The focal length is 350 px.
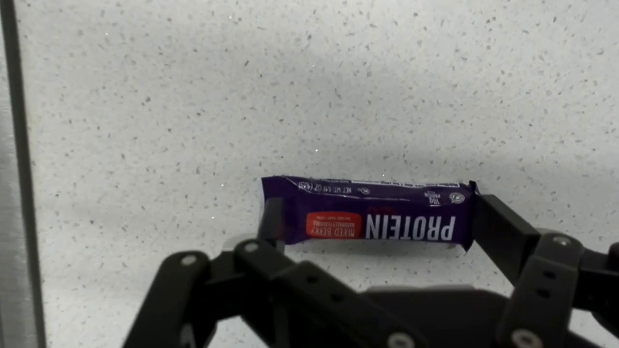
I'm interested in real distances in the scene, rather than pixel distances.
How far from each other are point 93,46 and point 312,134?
138 millimetres

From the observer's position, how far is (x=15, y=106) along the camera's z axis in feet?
0.702

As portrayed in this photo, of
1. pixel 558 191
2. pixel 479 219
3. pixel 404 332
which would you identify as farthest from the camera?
pixel 558 191

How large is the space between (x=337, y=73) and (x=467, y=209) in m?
0.117

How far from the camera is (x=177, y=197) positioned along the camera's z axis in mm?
235

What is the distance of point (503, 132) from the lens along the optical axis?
8.87 inches

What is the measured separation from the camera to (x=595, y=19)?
0.205 metres

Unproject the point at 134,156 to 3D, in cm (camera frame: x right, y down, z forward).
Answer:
(-11.4, -0.9, 22.6)

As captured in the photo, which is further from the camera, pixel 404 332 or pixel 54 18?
pixel 54 18

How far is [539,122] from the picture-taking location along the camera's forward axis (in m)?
0.224

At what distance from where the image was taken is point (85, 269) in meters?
0.251

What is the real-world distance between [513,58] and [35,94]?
28.9 cm

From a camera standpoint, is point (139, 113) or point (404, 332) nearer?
point (404, 332)

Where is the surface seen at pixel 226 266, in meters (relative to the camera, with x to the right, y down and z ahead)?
(-0.028, 0.031, 0.113)

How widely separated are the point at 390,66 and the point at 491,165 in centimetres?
9.4

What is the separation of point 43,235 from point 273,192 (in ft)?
0.540

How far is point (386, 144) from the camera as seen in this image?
0.226 m

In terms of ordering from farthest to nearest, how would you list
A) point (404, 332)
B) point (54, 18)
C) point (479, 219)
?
point (54, 18)
point (479, 219)
point (404, 332)

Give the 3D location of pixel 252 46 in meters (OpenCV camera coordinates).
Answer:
(-0.035, -0.073, 0.207)

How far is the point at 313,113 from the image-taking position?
220 millimetres

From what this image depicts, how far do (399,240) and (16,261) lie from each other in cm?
26.7

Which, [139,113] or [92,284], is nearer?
[139,113]

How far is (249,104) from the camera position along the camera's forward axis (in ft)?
0.712
